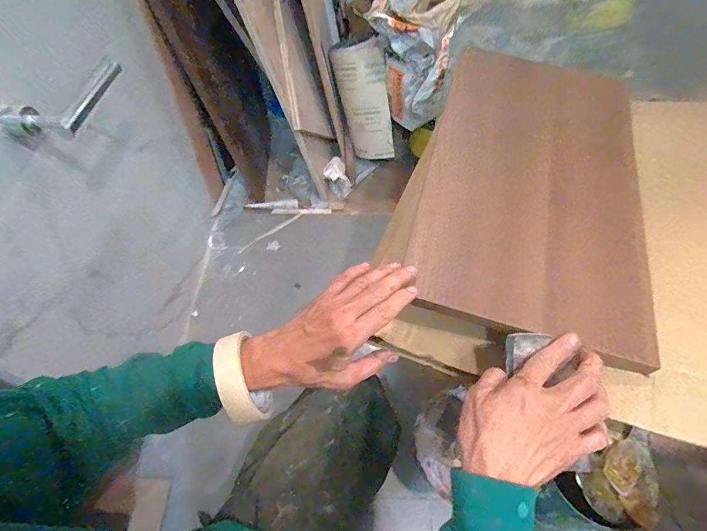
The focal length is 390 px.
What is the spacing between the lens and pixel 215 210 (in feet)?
3.729

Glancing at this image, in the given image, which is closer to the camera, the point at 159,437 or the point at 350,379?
the point at 350,379

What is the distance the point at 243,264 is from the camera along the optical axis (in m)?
1.093

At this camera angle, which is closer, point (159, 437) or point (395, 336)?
point (395, 336)

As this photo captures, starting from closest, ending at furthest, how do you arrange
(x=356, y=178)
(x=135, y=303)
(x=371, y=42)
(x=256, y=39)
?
(x=135, y=303) → (x=256, y=39) → (x=371, y=42) → (x=356, y=178)

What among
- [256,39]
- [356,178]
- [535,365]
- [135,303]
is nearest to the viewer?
[535,365]

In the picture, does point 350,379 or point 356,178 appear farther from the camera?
point 356,178

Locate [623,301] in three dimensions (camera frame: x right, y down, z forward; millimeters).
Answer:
(290, 38, 419)

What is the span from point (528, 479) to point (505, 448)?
0.028 m

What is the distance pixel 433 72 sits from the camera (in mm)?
975

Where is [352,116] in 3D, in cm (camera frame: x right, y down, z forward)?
(-0.3, -46.7, 122.1)

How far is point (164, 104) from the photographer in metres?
0.856

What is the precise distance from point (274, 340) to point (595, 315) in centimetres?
33.6

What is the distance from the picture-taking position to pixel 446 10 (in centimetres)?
92.0

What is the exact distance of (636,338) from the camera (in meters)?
0.398

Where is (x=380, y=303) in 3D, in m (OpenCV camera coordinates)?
(0.027, 0.037, 0.381)

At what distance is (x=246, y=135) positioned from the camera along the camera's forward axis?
1187 mm

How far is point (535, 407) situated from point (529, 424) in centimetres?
1.5

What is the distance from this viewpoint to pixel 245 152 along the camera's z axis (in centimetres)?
120.5

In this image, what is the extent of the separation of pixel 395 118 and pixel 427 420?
0.880 metres

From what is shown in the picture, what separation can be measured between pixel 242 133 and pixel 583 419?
3.678 feet

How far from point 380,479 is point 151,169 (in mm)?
749

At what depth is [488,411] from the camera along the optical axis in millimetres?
345
